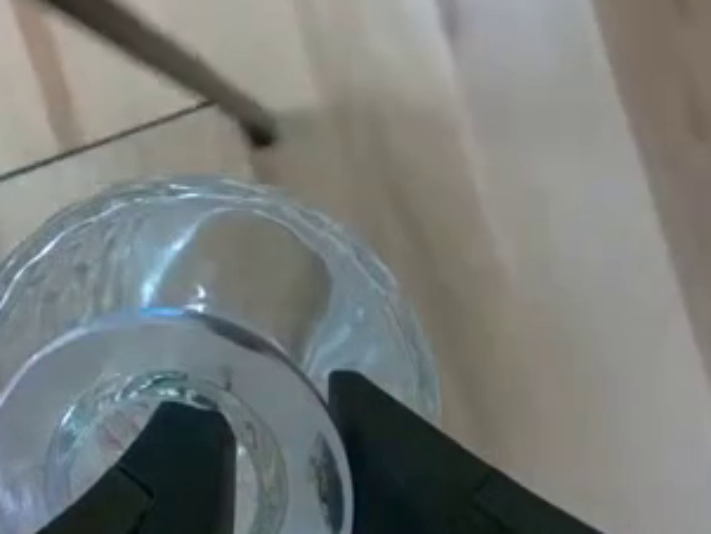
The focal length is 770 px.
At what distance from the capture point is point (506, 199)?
0.852 ft

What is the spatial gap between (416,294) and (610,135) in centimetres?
7.7

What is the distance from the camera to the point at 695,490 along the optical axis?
0.837 ft

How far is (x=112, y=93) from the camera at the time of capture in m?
0.275

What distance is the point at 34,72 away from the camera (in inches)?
10.99

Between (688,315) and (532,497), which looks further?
(688,315)

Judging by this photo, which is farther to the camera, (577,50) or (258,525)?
(577,50)

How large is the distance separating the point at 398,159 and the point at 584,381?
9.3 cm

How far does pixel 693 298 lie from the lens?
25.4 centimetres

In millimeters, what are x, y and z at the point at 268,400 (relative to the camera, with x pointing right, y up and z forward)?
(-12, -17, 100)

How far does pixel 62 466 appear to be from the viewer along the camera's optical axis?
9.7 cm

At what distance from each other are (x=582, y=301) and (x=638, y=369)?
2.7 centimetres

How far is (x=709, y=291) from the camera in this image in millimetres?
253

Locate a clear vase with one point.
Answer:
(171, 376)

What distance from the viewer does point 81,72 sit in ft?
0.908

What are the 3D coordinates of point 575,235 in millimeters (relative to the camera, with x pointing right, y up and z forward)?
(68, 10, 257)

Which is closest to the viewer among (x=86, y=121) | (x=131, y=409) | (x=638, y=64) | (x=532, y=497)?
(x=532, y=497)

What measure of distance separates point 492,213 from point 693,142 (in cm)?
6.1
